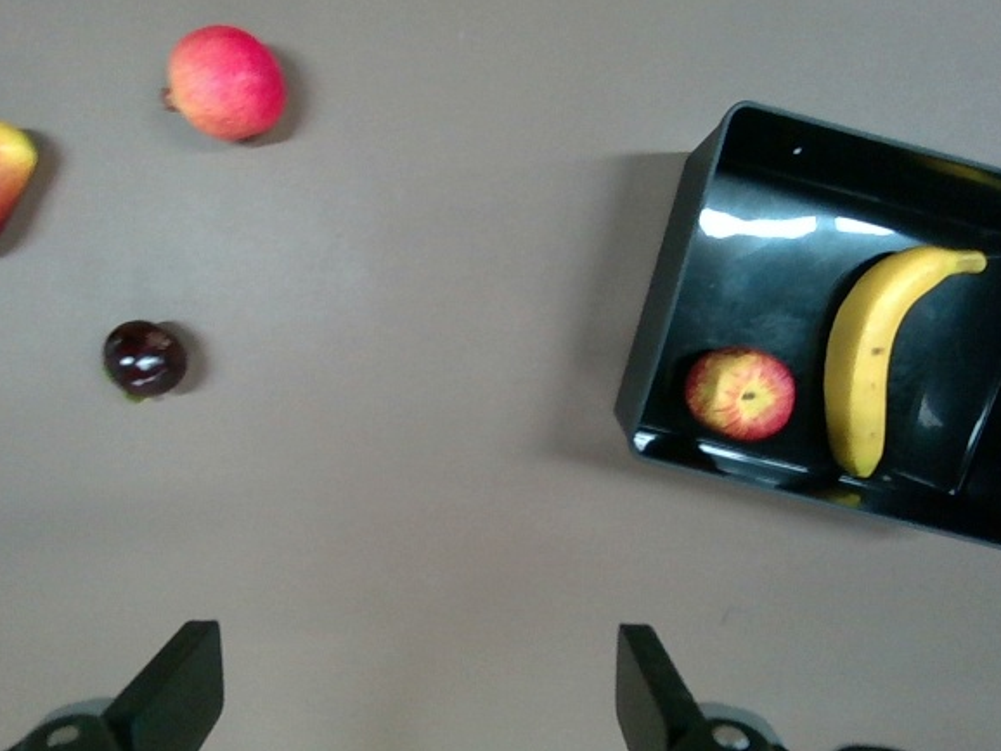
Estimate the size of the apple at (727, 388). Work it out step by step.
Real span ~ 7.8 cm
Edges: (687, 375), (792, 410)
Apparent span = sqrt((792 - 687)**2 + (410 - 375)**2) = 111 px
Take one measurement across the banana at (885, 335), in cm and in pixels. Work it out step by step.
Real span ~ 16.3 cm
Edges: (830, 439), (934, 245)
Apparent span = sqrt((934 - 830)**2 + (439 - 245)**2) = 220 px
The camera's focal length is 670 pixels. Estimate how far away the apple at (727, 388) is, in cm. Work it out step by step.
Depth = focal length * real span / apparent span = 670 * 7.8 / 111 = 47.1 cm
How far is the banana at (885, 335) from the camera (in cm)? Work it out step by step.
Depth = focal length * real span / apparent span = 670 * 16.3 / 220 = 49.6 cm
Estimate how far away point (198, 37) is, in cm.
45.1
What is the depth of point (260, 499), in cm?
57.7
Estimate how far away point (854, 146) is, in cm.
43.7
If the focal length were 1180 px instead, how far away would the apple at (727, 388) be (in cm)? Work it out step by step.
Depth = focal length * real span / apparent span = 1180 * 7.8 / 111 = 82.9 cm
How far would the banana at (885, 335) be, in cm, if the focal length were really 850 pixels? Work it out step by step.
Depth = focal length * real span / apparent span = 850 * 16.3 / 220 = 63.0 cm
